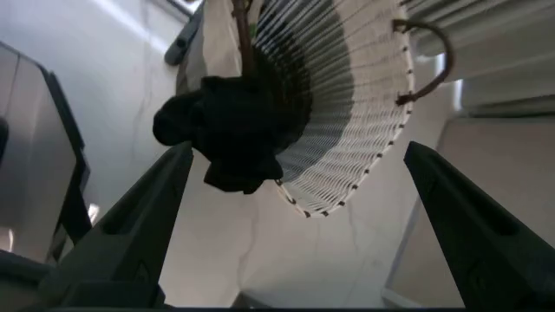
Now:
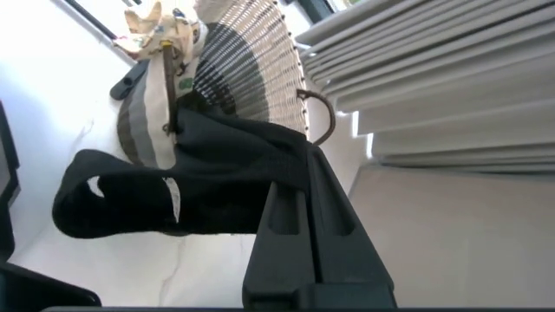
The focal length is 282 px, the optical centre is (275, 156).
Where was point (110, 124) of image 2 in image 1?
[169, 95]
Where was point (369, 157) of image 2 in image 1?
[458, 109]
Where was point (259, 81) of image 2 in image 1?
[335, 20]
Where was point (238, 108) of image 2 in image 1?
[306, 61]
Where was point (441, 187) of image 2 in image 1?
out of view
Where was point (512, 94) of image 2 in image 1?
out of view
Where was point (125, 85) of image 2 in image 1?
[179, 47]
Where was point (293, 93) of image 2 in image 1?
[387, 26]
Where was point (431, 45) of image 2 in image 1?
out of view
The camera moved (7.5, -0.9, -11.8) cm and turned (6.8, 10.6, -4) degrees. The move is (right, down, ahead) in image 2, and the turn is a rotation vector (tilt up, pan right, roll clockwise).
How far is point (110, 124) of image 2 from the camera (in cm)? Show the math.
In image 1: (169, 95)
Lens distortion: small
Without the rotation = (169, 95) rotated by (-6.8, -10.6, 4) degrees = (111, 116)
Parallax in y = 116 − 124 = -8 px, too small to triangulate
Depth ≈ 81.2 cm
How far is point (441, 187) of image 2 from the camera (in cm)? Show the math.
In image 1: out of view, so can't triangulate
Depth ≈ 121.5 cm
